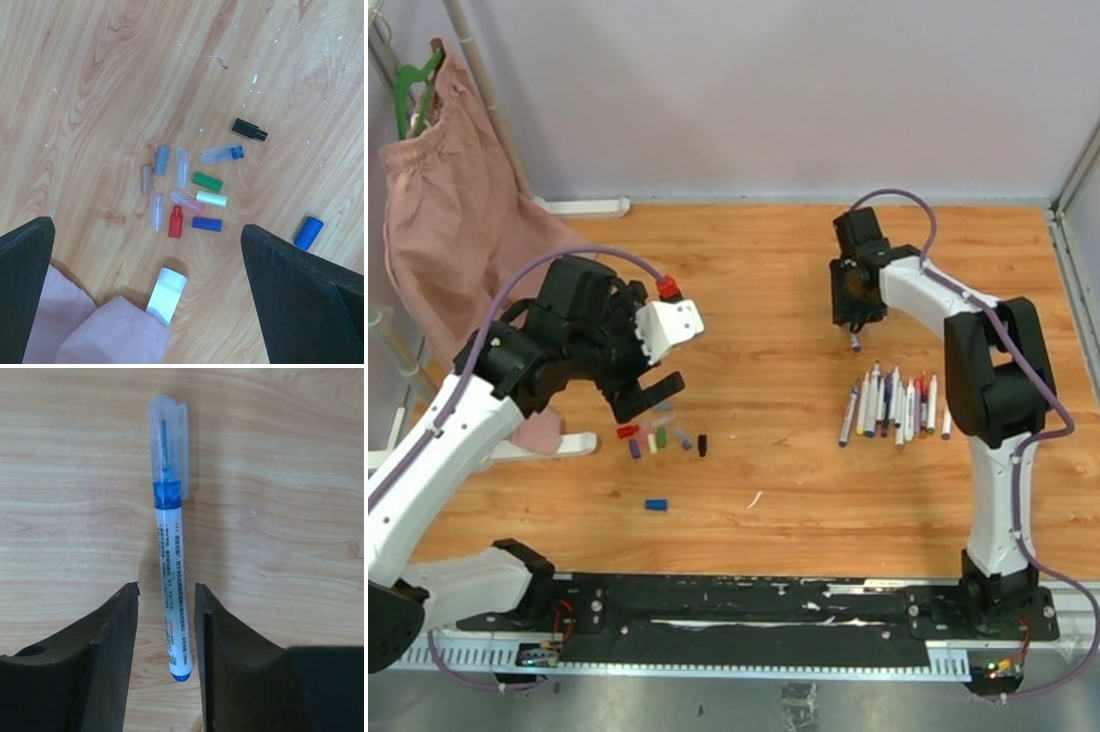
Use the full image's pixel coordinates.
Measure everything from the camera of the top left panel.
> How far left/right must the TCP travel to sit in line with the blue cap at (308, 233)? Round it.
Right: 15 centimetres.
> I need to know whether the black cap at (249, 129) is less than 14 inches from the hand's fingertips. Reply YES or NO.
YES.
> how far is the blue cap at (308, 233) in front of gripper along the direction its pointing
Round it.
Around 9 centimetres.
